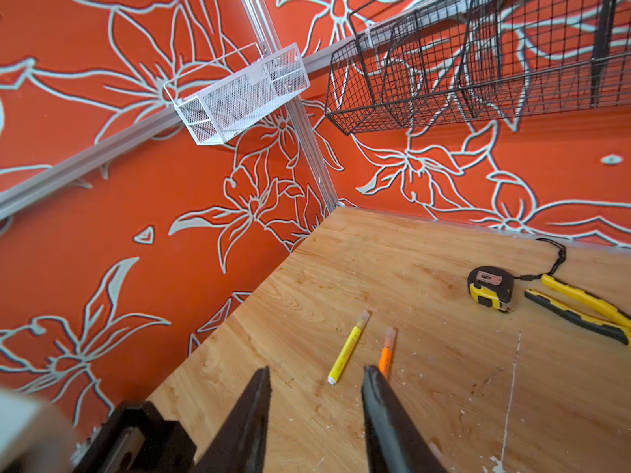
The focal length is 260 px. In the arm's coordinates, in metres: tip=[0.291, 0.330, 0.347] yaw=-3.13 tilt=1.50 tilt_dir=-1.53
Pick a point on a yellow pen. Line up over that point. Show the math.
Yellow pen: at (335, 375)
Where the gripper would land: below the picture
Gap right in the picture ≈ -0.094 m
Gap up in the picture ≈ 0.201 m
Picture right, in the arm's axes = (cos(yaw), sin(yaw)) = (cos(-3.13), sin(-3.13)) = (-1.000, -0.012)
Picture up, in the arm's axes = (-sin(yaw), cos(yaw)) = (0.012, -1.000)
Move = gap right × picture right + gap up × picture up = -0.094 × (-1.000, -0.012) + 0.201 × (0.012, -1.000) = (0.096, -0.200) m
Target = tip + move = (0.291, 0.330) + (0.096, -0.200) = (0.387, 0.130) m
Length of the move = √(0.096² + (-0.200)²) = 0.222 m
Lined up before the move (within 0.02 m)? 0.222 ≥ 0.02, so no
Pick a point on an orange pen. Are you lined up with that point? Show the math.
Orange pen: at (390, 334)
Where the gripper would land: below the picture
Gap right in the picture ≈ 0.010 m
Gap up in the picture ≈ 0.244 m
Picture right, in the arm's axes = (cos(yaw), sin(yaw)) = (cos(-3.13), sin(-3.13)) = (-1.000, -0.012)
Picture up, in the arm's axes = (-sin(yaw), cos(yaw)) = (0.012, -1.000)
Move = gap right × picture right + gap up × picture up = 0.010 × (-1.000, -0.012) + 0.244 × (0.012, -1.000) = (-0.007, -0.244) m
Target = tip + move = (0.291, 0.330) + (-0.007, -0.244) = (0.284, 0.086) m
Length of the move = √((-0.007)² + (-0.244)²) = 0.244 m
Lined up (within 0.02 m)? 0.244 ≥ 0.02, so no
